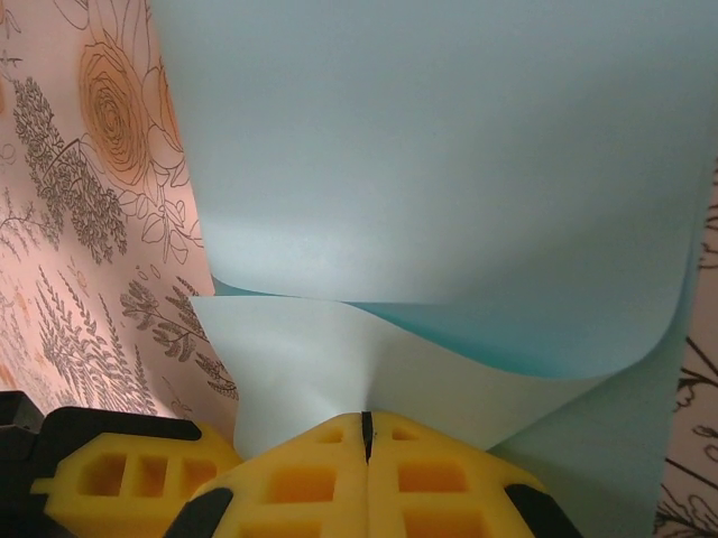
- Determine the distance from the spot at x=14, y=297 to the paper located at x=449, y=168.
(1) 32.3 cm
(2) 22.6 cm
(3) 15.8 cm
(4) 46.3 cm
- (1)
- How far would I have to move to get from the spot at x=553, y=62 to the spot at x=185, y=18 in a straight line?
(1) 2.4 cm
(2) 4.2 cm
(3) 7.6 cm
- (3)
- Range to the paper located at x=449, y=168?
(1) 6.5 cm
(2) 11.9 cm
(3) 21.7 cm
(4) 3.6 cm
- (1)
- So how far away from us is the spot at x=553, y=62 in this picture?
(1) 5.2 cm
(2) 11.5 cm
- (1)
- Quick one: depth of the spot at x=405, y=400?
(1) 18.2 cm
(2) 8.6 cm
- (2)
- From where this photo was taken, how far away is the spot at x=14, y=297?
(1) 28.1 cm
(2) 102.7 cm
(3) 43.3 cm
(4) 66.7 cm
- (1)
